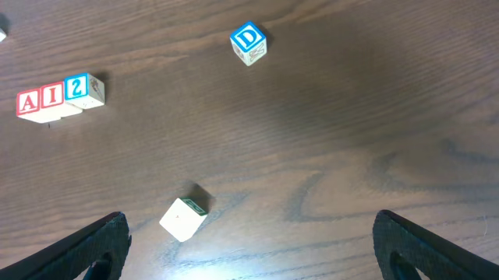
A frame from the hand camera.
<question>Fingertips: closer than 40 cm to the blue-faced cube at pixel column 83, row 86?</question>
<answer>Yes.</answer>
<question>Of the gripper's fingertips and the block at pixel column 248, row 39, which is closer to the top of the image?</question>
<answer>The block at pixel column 248, row 39.</answer>
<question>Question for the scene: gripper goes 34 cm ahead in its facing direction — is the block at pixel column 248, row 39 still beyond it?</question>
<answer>No.</answer>
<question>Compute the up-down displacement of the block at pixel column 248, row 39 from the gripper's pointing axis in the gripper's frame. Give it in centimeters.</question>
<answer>Up: 5.6 cm.</answer>
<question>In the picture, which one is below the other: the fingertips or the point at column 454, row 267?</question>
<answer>The point at column 454, row 267.</answer>
